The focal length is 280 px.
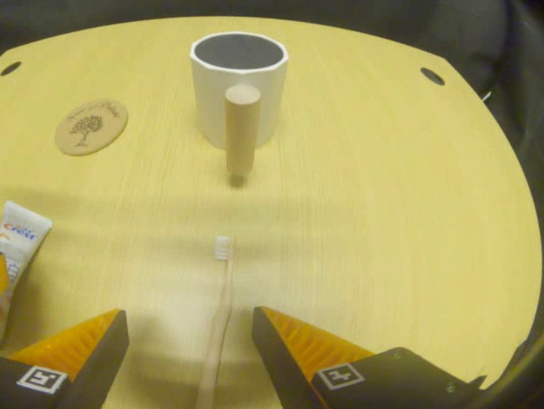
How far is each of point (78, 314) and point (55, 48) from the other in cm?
56.5

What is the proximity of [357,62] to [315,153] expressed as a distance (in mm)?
249

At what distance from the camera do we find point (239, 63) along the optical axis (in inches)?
9.03

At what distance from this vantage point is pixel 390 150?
285 millimetres

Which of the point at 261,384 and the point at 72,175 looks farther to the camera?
the point at 72,175

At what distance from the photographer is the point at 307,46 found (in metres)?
0.38

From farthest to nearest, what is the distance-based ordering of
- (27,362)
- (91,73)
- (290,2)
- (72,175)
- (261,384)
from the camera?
1. (290,2)
2. (91,73)
3. (72,175)
4. (261,384)
5. (27,362)

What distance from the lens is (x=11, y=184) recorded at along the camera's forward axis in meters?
0.19

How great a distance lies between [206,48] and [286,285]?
9.17 inches

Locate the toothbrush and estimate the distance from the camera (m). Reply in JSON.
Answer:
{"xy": [216, 330], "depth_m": 0.178}

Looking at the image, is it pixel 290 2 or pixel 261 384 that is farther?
pixel 290 2

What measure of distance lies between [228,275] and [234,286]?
1.1 centimetres

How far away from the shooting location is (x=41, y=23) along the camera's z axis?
36.6 cm

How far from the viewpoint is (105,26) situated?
15.02 inches

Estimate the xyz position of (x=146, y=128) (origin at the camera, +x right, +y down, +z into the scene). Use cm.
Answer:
(-12.8, -9.3, 25.4)

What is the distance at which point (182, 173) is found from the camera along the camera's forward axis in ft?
0.77

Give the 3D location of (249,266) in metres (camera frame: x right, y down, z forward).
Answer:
(-0.016, 0.055, 0.207)

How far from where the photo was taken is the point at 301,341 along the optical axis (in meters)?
0.12
